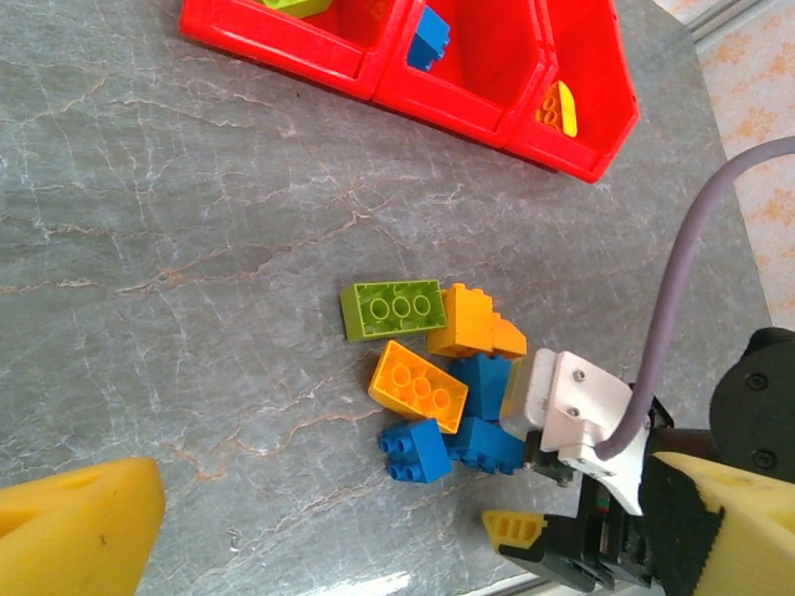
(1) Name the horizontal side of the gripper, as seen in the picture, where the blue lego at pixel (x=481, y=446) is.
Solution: Right
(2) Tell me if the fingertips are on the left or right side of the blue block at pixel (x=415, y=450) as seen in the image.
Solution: Left
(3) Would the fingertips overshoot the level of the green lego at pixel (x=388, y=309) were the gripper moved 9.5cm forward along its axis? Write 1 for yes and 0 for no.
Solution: 0
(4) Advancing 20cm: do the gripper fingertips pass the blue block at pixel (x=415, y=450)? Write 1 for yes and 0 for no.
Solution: 1
